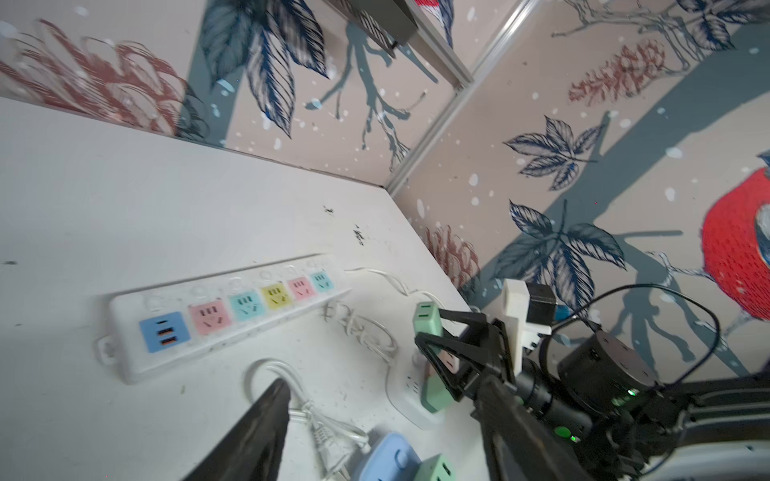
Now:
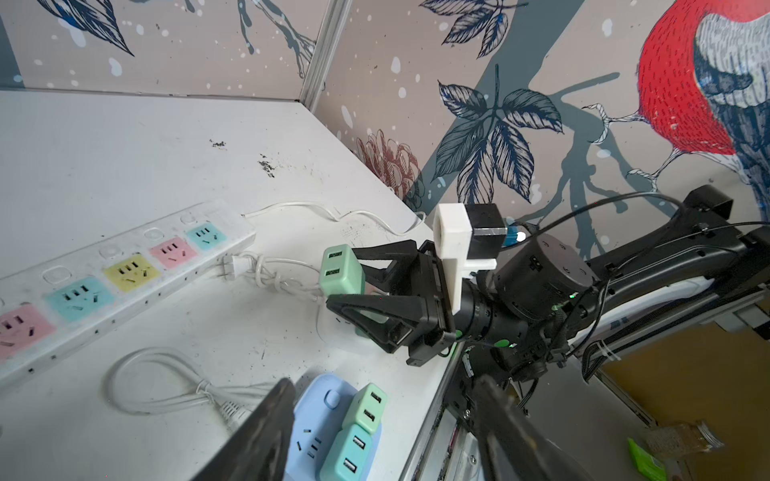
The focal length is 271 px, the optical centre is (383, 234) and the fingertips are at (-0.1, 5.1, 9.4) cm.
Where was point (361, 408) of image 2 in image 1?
[435, 474]
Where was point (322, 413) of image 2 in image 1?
[392, 469]
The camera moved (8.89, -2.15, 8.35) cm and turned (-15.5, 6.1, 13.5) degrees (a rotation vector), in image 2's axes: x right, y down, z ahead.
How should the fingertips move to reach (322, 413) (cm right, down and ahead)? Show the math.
In image 1: (392, 469)
Lens distortion: small
Without the rotation = (392, 469) rotated by (15.5, -6.1, -13.5) degrees = (402, 359)
Parallax in x = 402 - 322 = 80 px
Pixels from centre = 402 - 383 = 19 px
Depth = (focal length * move right - pixels from centre * move ahead) / parallax = (271 * 8.89 - 19 * 8.35) / 80 = (2409.19 - 158.65) / 80 = 2250.54 / 80 = 28.1 cm
Right of the camera ~ -6.4 cm
Down from the camera ~ 17.4 cm
Offset = (right, down, depth) - fingertips = (-6.4, 17.4, 28.1) - (-0.1, 5.1, 9.4) = (-6.3, 12.3, 18.7) cm
Between the fingers? no
